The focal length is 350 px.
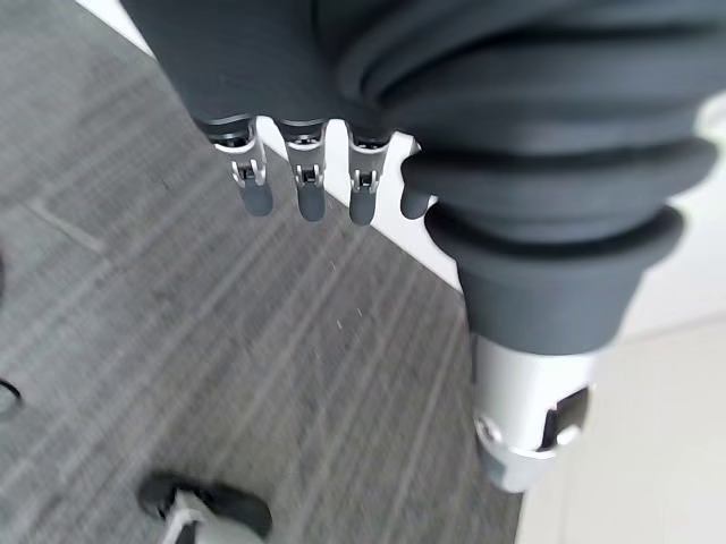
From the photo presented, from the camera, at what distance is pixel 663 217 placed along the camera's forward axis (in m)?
0.05

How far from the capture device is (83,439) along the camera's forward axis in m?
0.50

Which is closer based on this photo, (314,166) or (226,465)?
(314,166)

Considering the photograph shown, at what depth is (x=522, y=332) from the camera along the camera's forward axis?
0.199ft

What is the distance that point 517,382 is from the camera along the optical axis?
0.07 meters

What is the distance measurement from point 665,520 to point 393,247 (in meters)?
0.68

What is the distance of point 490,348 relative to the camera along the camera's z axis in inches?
2.64

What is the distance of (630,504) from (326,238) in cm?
73.1

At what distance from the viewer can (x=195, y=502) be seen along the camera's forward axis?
481 mm

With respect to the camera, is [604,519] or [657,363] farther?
[657,363]

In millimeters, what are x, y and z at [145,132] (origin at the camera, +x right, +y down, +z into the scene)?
(-451, -321, 711)

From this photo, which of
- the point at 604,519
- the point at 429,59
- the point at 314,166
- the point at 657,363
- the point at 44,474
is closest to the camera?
the point at 429,59

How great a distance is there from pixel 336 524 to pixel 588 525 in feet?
1.40

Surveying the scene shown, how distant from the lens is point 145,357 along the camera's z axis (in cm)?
56.7

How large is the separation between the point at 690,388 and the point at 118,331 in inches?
37.04

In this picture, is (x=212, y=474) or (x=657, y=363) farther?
(x=657, y=363)

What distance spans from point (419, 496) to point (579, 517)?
27.9 cm

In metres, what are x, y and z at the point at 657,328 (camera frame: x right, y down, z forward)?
(0.569, 0.072, 0.708)

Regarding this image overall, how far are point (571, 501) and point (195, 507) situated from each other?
635 mm

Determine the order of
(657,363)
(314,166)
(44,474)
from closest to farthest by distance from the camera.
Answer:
(314,166)
(44,474)
(657,363)

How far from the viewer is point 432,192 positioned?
0.06 meters

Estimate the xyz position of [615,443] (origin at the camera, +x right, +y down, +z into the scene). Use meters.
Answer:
(0.445, 0.277, 0.649)

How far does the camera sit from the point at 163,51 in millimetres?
73
